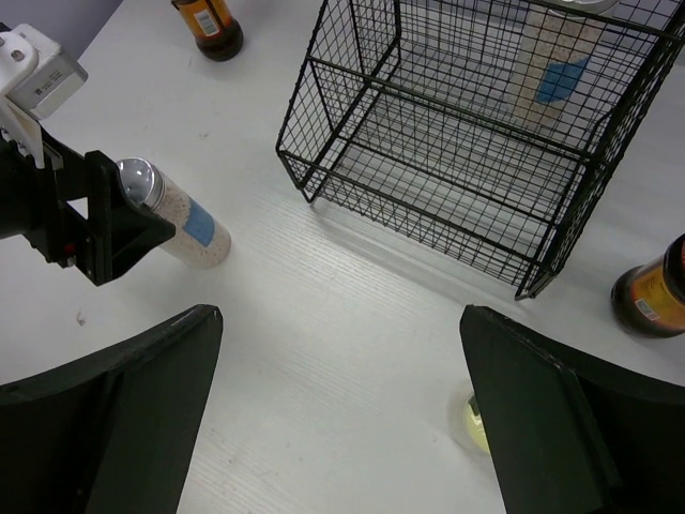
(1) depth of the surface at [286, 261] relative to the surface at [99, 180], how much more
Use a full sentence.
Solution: From the camera, the surface at [286, 261] is more distant than the surface at [99, 180] by 19.9 cm.
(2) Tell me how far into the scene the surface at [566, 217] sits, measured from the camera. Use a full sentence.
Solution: From where the picture was taken, the surface at [566, 217] is about 38.1 cm away.
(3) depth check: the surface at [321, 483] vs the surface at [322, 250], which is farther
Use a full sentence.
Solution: Of the surface at [321, 483] and the surface at [322, 250], the more distant from the viewpoint is the surface at [322, 250].
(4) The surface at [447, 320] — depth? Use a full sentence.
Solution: The surface at [447, 320] is at a depth of 41.5 cm.
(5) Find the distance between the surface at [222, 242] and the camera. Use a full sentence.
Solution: Relative to the camera, the surface at [222, 242] sits at a depth of 46.8 cm.
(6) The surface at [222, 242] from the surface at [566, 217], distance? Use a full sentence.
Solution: The surface at [566, 217] lies at a distance from the surface at [222, 242] of about 34.8 cm.
